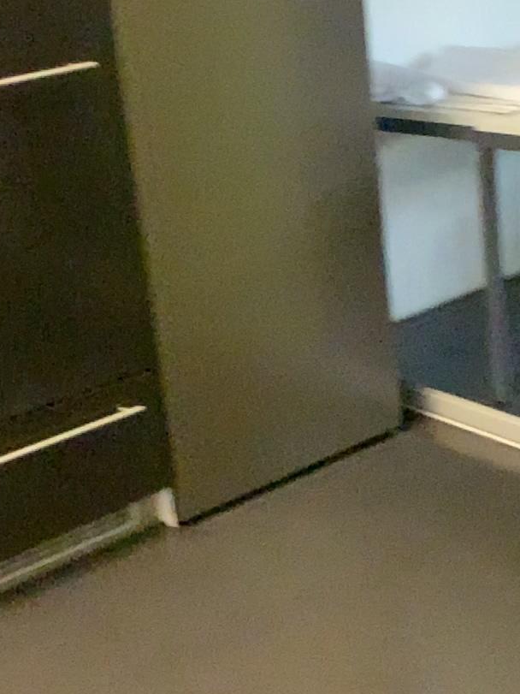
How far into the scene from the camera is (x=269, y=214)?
3.02m

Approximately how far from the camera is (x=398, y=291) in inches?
162

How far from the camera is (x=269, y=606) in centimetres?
268

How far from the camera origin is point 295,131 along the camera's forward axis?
3.01 meters

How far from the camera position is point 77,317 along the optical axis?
2.77 m

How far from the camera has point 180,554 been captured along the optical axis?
2.91m

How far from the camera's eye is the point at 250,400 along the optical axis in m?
3.10

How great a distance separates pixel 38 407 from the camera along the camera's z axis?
275 centimetres

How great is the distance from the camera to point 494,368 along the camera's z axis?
3716mm
